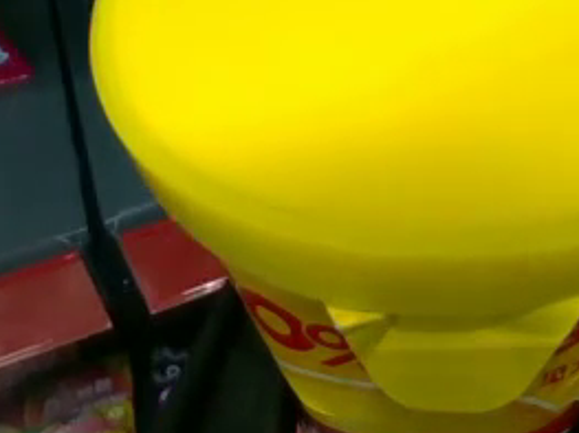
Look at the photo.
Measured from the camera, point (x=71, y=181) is 36 centimeters away.
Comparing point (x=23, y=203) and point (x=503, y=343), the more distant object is point (x=23, y=203).
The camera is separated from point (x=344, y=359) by 7 centimeters.
